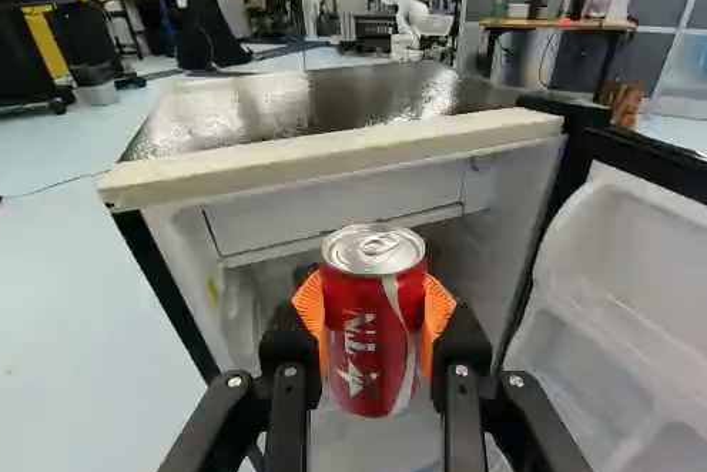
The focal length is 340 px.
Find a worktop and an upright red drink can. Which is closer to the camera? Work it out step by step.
Worktop: at (536, 24), depth ≈ 248.1 cm
Upright red drink can: at (372, 337), depth ≈ 16.9 cm
Depths: 16.9 < 248.1
Closer to the camera: upright red drink can
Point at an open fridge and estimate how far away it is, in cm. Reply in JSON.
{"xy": [338, 167], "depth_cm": 30.5}
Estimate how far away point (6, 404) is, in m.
0.875
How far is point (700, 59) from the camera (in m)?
2.564
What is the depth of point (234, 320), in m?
0.452
